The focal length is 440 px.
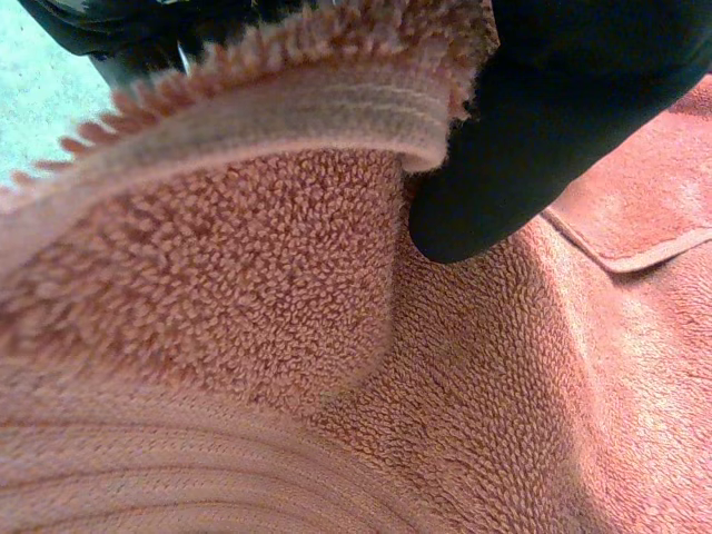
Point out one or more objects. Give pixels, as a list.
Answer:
- orange towel (279, 333)

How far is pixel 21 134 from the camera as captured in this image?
1.768ft

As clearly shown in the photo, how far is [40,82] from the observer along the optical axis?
529 mm

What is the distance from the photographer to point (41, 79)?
529 millimetres

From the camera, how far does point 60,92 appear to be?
1.772 ft
